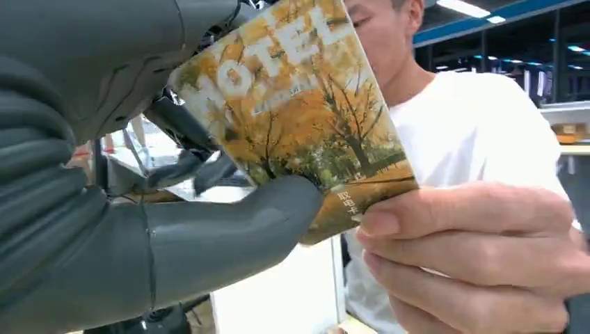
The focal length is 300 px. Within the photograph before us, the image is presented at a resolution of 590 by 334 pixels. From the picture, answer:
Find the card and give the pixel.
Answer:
(296,104)

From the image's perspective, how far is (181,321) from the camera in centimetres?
45.8

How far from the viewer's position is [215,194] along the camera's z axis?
0.368 m
